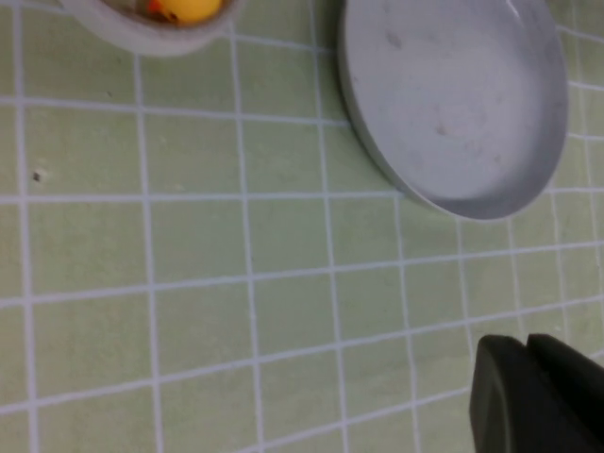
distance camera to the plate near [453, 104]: 14.7 in.
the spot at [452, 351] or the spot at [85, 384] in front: The spot at [85, 384].
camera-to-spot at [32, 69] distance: 9.8 in.
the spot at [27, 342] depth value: 8.8 in.
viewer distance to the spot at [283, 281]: 11.3 in.
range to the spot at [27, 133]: 9.5 in.
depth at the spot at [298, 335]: 11.2 in.
